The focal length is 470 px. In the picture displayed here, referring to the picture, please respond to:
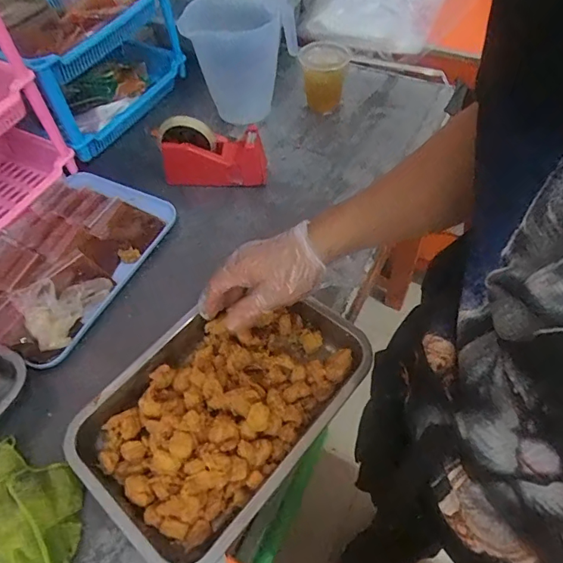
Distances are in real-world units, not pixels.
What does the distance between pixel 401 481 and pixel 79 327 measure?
1.084 meters

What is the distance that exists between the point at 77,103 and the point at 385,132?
527mm

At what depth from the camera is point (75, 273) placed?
0.653m

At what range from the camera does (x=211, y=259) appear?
2.258 ft

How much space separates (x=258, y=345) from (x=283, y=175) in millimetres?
323

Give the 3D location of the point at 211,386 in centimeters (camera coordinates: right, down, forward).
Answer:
(-7.6, 11.4, 50.6)

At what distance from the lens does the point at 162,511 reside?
0.473 metres

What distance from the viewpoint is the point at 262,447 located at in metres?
0.490

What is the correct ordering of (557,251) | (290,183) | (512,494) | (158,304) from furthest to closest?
(290,183)
(158,304)
(512,494)
(557,251)

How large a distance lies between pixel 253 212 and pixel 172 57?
401 mm

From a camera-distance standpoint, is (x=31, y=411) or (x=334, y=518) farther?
(x=334, y=518)

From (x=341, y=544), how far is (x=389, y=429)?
0.322m

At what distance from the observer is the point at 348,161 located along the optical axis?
0.793 metres

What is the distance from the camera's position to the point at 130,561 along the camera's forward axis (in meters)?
0.467

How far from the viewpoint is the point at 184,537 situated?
0.468 metres

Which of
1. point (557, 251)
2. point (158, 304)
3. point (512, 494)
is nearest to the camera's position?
point (557, 251)

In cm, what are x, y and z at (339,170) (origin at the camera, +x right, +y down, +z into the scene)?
(9.7, -18.6, 77.8)

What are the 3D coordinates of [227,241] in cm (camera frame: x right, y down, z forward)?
(-8.2, -6.1, 70.4)

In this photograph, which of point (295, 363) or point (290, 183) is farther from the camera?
point (290, 183)

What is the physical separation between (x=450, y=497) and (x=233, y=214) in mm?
476

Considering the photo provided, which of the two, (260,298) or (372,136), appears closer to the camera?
(260,298)

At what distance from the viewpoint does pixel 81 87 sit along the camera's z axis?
2.421ft

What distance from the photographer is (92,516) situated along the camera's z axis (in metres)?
0.489
